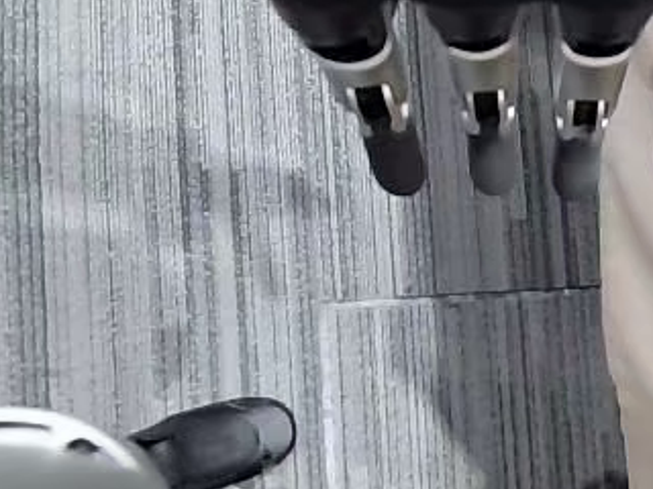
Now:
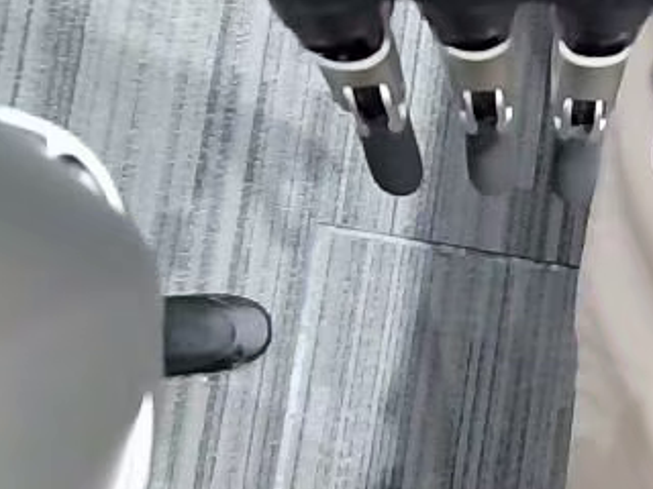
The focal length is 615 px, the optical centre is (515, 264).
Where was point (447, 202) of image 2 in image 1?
[446, 251]
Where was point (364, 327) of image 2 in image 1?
[388, 397]
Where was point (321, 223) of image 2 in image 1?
[322, 302]
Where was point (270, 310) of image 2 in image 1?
[290, 404]
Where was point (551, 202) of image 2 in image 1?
[551, 227]
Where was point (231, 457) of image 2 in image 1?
out of view
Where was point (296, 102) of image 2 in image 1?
[271, 187]
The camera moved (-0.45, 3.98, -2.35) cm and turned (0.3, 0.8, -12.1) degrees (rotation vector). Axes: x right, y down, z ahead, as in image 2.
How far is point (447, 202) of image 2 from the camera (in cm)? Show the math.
Match in image 1: (446, 251)
Lens distortion: small
Without the rotation = (446, 251) rotated by (-0.3, -0.8, 12.1) degrees = (441, 239)
Disparity in y = 239 - 202 = 37 px
Pixels from centre = 239 - 264 = -25 px
Depth = (focal length * move down - pixels from centre * move ahead) / disparity = (615 * 3.98 - (-25) * (-2.35)) / 37 = (2447.7 - 58.75) / 37 = 2388.95 / 37 = 64.6 cm
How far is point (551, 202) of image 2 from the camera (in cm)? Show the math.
Match in image 1: (551, 227)
Lens distortion: small
Without the rotation = (551, 227) rotated by (-0.3, -0.8, 12.1) degrees = (549, 238)
Disparity in y = 238 - 202 = 36 px
Pixels from centre = 238 - 264 = -26 px
Depth = (focal length * move down - pixels from centre * move ahead) / disparity = (615 * 3.98 - (-26) * (-2.35)) / 36 = (2447.7 - 61.1) / 36 = 2386.6 / 36 = 66.3 cm
